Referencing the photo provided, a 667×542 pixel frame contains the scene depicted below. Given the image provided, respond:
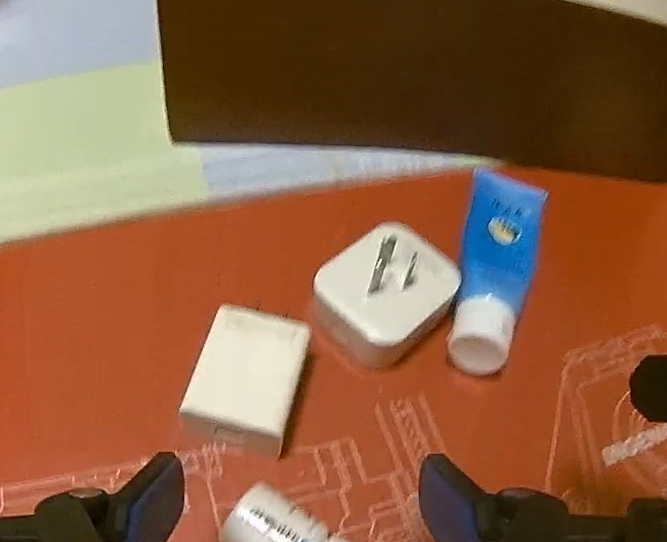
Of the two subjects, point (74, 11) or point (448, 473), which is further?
point (74, 11)

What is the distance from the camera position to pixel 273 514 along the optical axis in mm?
197

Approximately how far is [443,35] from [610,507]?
0.237 meters

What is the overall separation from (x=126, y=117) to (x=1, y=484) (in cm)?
22.6

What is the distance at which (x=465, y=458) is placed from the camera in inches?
9.72

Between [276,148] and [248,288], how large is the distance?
9.8 cm

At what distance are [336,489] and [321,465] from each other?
0.012 metres

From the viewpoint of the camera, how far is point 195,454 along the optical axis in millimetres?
234

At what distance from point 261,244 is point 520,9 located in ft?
0.577

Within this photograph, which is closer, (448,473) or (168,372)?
(448,473)

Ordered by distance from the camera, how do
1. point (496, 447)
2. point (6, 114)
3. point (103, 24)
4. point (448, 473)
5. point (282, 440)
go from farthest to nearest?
point (103, 24) → point (6, 114) → point (496, 447) → point (282, 440) → point (448, 473)

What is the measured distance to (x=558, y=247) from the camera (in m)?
0.330

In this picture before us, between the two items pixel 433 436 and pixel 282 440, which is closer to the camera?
pixel 282 440

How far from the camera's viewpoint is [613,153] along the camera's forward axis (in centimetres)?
35.9

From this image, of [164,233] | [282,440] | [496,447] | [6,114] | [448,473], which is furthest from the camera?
[6,114]

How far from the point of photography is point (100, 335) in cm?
26.1

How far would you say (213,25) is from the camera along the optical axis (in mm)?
276

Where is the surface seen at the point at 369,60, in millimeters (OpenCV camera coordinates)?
(19, -108, 300)

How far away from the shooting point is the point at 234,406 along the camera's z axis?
0.222m

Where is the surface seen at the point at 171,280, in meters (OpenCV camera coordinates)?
(-0.077, 0.004, 0.285)

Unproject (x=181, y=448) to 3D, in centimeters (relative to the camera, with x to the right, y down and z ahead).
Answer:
(-6.1, 7.1, 23.4)

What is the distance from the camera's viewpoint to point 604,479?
24.7 centimetres

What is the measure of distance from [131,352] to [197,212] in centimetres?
8.7
